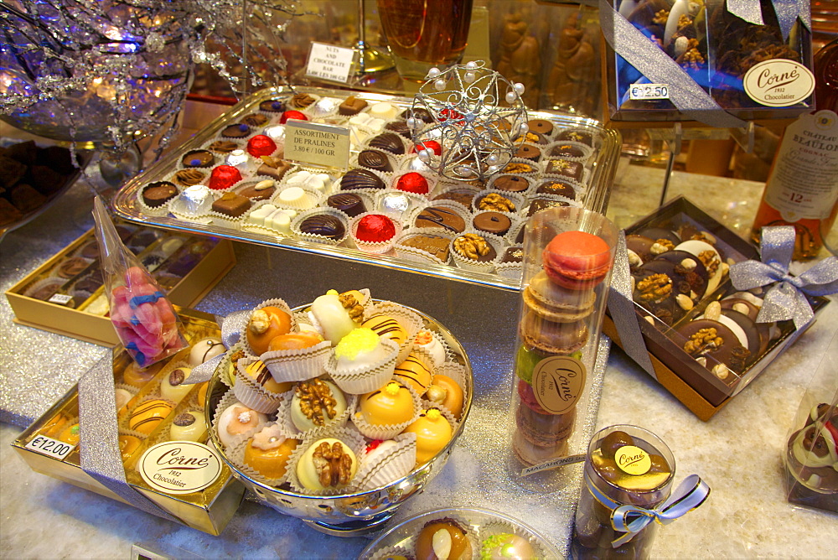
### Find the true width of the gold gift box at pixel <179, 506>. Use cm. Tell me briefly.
Around 14.2 centimeters across.

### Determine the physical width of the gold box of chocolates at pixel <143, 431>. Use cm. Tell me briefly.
About 13.4 centimeters.

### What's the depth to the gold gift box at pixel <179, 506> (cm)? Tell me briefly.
Close to 53.2 centimeters.

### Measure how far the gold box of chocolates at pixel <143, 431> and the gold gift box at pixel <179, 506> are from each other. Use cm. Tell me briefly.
Somewhere around 6.6 centimeters.

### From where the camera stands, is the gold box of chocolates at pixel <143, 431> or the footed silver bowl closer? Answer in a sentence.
I'd say the footed silver bowl.

